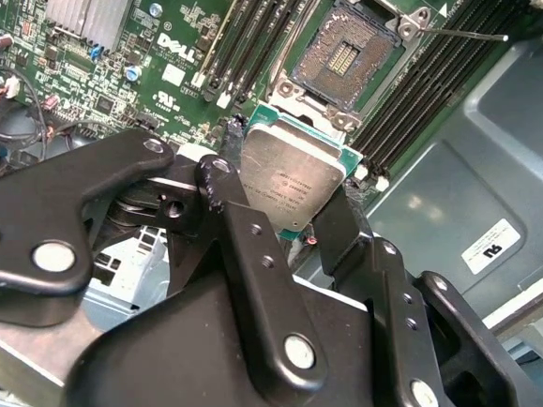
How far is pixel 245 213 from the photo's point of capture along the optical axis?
0.297 feet

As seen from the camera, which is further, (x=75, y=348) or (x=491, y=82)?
(x=491, y=82)

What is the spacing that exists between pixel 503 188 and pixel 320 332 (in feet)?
0.577

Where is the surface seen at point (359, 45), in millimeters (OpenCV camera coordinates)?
(58, -104, 241)

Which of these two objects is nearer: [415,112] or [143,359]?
[143,359]

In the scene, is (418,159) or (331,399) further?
(418,159)

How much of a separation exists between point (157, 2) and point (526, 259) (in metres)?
0.251

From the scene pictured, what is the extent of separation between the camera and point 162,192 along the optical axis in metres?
0.104

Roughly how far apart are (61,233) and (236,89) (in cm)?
20.7

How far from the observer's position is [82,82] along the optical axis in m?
0.255

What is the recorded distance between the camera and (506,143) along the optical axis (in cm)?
21.8

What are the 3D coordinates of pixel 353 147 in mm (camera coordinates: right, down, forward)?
(61, -42, 281)

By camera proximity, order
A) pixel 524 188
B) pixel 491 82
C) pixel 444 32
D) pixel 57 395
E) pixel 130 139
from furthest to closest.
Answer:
pixel 491 82, pixel 444 32, pixel 524 188, pixel 130 139, pixel 57 395

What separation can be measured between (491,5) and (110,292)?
316 millimetres

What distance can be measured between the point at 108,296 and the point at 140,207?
0.189 m

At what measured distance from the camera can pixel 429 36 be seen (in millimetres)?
240

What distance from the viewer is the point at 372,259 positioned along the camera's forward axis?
11.1 centimetres

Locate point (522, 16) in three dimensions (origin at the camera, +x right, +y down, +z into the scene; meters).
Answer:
(0.158, -0.118, 0.233)

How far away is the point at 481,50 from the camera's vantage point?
245 mm

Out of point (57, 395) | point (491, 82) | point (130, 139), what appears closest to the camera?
point (57, 395)

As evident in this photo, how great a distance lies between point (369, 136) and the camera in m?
0.276

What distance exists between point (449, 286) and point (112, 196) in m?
0.102

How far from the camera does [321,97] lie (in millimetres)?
260
